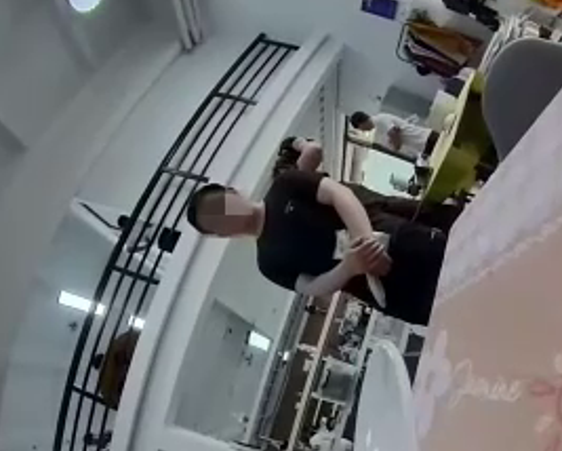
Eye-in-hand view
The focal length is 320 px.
What depth would a depth sensor at the camera report for pixel (x=148, y=359)? (in metres) Number only.
2.89
What's the range from the camera to pixel (x=146, y=283)? (in metres) Number only.
3.51
Is pixel (x=400, y=85) nearer than 9 metres to the camera or not? (Y/N)
Y
